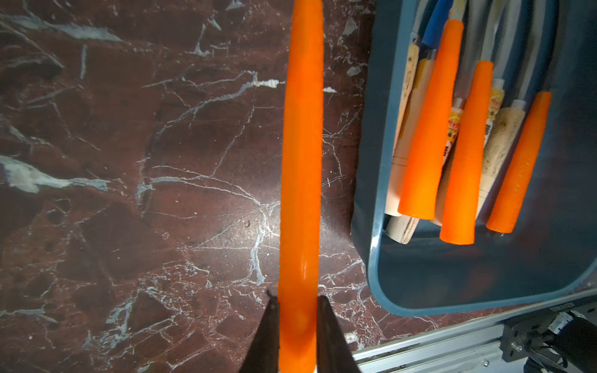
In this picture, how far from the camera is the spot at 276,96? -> The spot at 276,96 is at a depth of 179 mm.
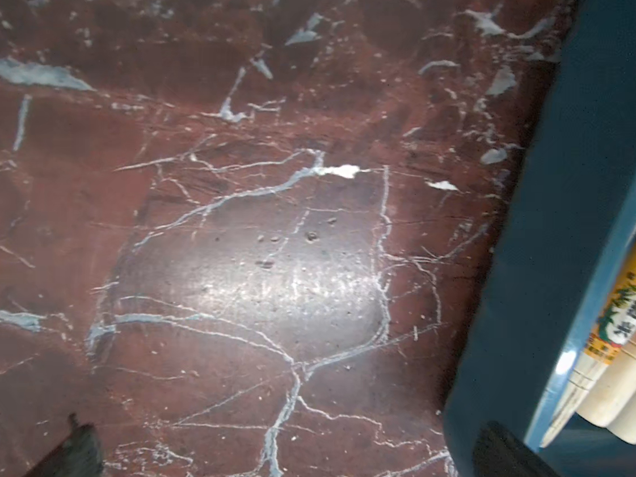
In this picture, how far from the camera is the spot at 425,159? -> The spot at 425,159 is at a depth of 183 mm.
